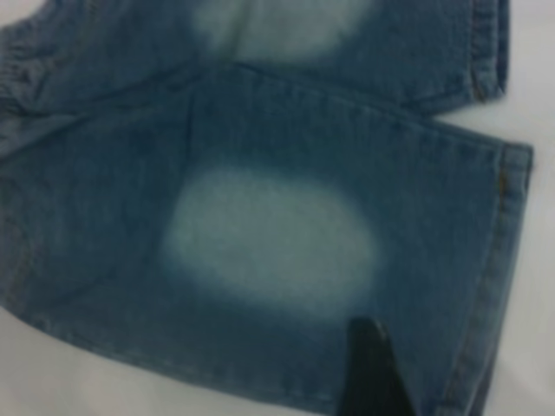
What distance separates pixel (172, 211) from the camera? 42.0 centimetres
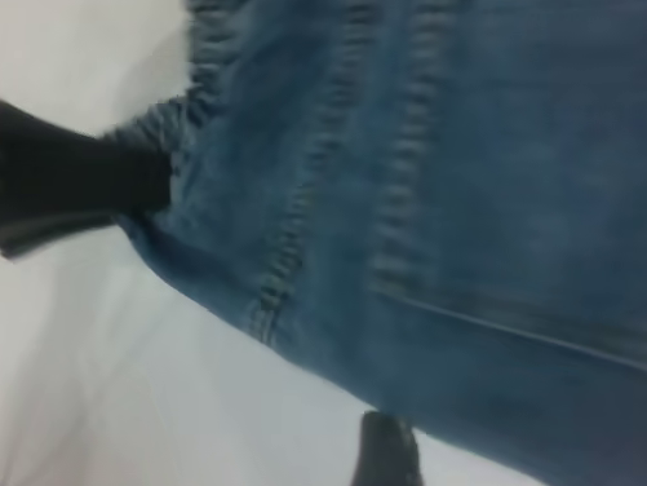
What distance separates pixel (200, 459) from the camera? 36.6 centimetres
